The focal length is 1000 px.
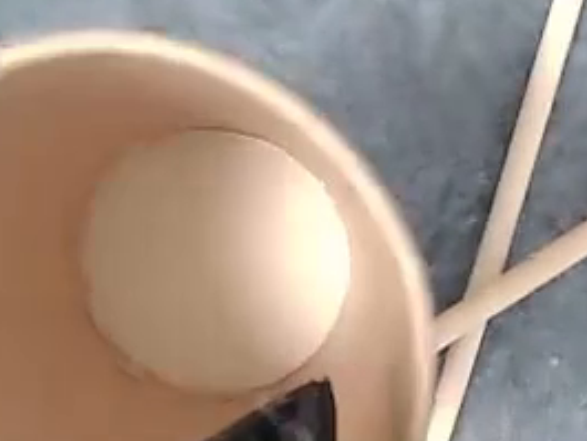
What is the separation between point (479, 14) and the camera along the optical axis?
0.652 feet

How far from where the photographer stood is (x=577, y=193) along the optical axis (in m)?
0.201

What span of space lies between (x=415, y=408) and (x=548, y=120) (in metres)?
0.097

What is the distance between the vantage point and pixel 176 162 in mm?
204

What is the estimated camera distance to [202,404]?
20.5 centimetres

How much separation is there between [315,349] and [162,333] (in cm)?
3.1

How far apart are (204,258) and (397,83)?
0.053 m

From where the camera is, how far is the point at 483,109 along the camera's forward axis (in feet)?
0.658

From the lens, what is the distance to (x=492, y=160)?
7.93 inches

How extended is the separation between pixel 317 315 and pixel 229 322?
18 mm

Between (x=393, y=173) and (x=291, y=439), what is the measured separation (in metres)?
0.099

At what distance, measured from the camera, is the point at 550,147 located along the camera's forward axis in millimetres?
200

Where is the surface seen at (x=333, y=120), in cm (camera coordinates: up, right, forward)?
(2.0, 0.8, 20.3)

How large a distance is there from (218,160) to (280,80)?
20 millimetres

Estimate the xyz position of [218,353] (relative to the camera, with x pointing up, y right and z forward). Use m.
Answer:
(-0.027, -0.015, 0.207)

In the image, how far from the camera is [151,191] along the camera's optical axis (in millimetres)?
205

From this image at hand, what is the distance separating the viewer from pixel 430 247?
204 mm

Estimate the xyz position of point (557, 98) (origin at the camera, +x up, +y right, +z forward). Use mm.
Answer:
(25, 53, 199)
